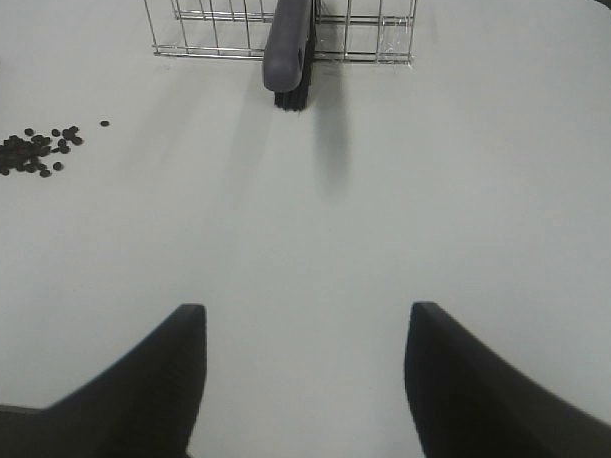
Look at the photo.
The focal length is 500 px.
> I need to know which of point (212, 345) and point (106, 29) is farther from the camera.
point (106, 29)
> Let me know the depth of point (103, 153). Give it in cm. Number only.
48.0
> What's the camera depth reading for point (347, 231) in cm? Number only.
42.0
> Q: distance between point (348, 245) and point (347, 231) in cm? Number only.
1.4
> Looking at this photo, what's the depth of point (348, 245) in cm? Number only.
41.2
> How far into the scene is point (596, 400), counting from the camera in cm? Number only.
33.6
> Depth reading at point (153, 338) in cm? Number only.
9.8
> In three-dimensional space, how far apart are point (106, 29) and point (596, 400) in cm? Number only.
62.5
